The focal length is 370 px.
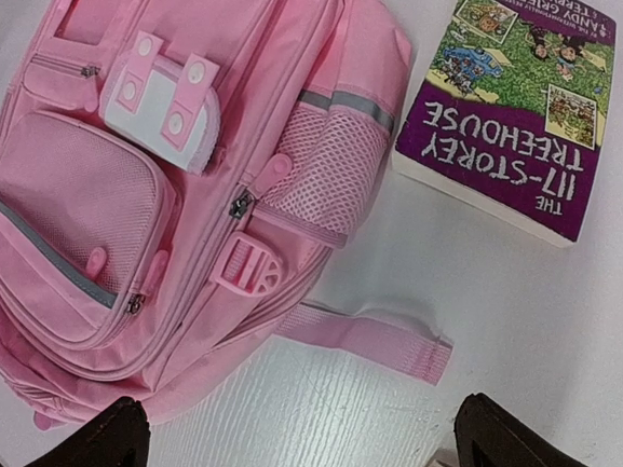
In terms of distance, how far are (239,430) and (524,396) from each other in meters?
0.196

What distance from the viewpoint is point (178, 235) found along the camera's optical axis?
0.215 m

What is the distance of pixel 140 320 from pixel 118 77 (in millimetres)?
171

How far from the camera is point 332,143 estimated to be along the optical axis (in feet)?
0.665

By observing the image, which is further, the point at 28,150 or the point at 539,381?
the point at 28,150

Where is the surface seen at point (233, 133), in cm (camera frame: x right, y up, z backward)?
(-4.6, 6.0, -21.3)

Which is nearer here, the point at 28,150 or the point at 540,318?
the point at 540,318

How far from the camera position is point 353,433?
0.220 meters

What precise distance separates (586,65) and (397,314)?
0.735 ft

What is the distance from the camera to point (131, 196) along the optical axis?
0.695 feet

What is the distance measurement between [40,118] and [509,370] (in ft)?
1.319

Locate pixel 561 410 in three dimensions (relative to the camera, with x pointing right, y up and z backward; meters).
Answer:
(0.167, -0.117, -0.190)

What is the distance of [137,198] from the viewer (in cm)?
21.0

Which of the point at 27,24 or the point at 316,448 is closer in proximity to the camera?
the point at 316,448

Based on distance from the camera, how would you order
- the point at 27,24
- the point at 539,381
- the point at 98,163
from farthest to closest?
the point at 27,24, the point at 98,163, the point at 539,381

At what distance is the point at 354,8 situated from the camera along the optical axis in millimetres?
210

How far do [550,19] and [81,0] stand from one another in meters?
0.400

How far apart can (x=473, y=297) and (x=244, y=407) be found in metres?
0.171

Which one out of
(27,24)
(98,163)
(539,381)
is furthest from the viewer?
(27,24)

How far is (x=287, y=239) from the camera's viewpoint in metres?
0.225

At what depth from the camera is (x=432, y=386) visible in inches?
8.42

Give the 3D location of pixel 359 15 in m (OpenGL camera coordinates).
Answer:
(0.031, 0.139, -0.209)

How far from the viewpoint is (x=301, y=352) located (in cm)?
23.6
